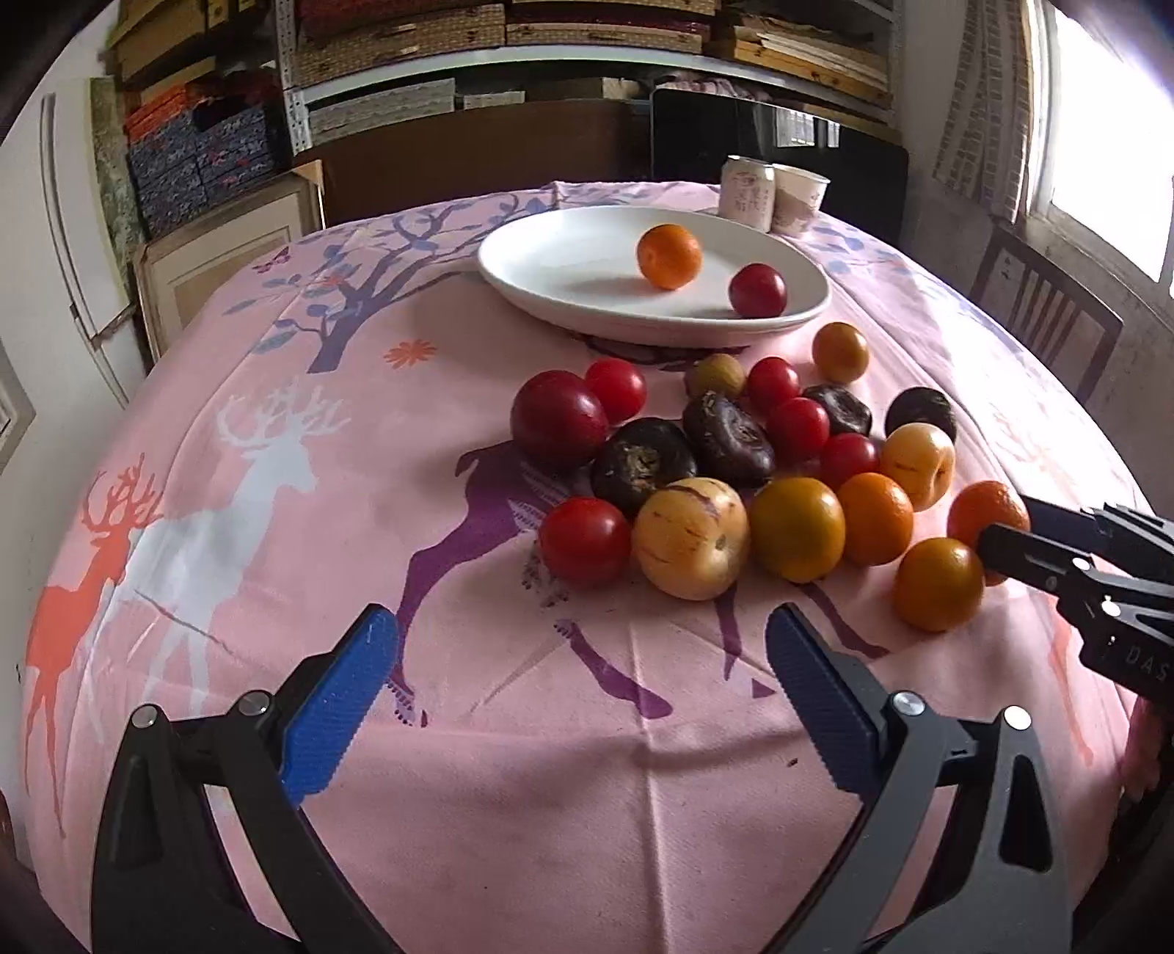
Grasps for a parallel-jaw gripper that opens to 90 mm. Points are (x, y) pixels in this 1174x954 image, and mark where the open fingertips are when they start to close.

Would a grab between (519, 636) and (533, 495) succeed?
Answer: No

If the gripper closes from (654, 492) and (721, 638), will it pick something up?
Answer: Yes

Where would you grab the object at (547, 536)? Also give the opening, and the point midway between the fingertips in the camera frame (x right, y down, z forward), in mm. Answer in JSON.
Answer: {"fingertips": [[670, 478], [726, 655]], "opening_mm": 73, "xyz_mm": [40, 25, 150]}

